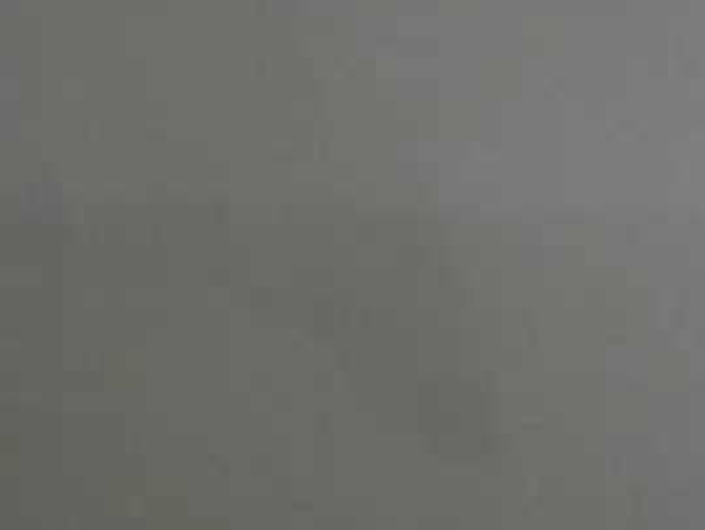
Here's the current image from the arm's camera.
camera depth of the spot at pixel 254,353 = 22.0 cm
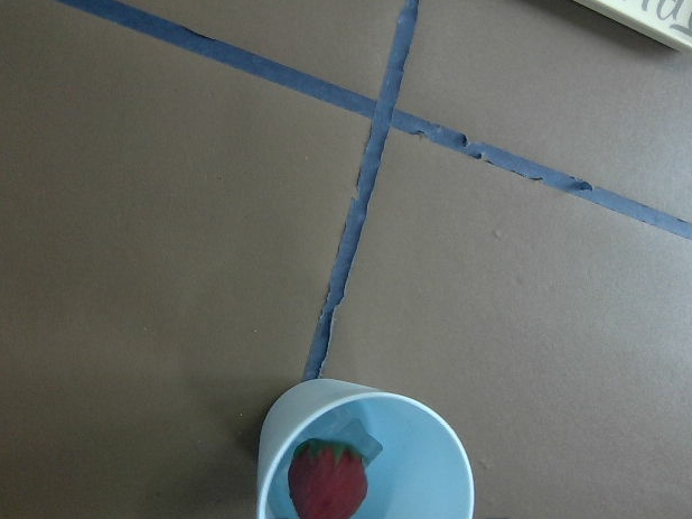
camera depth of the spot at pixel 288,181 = 25.4 cm
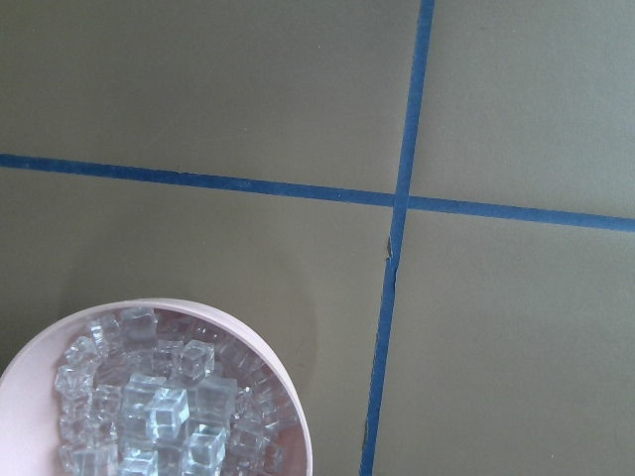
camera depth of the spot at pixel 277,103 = 34.7 cm
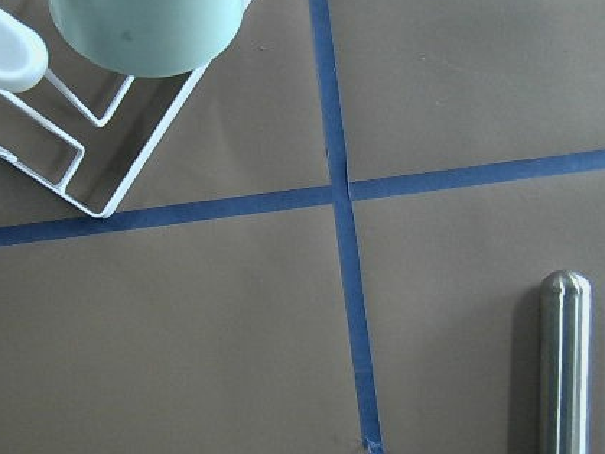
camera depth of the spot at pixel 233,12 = 25.3 cm
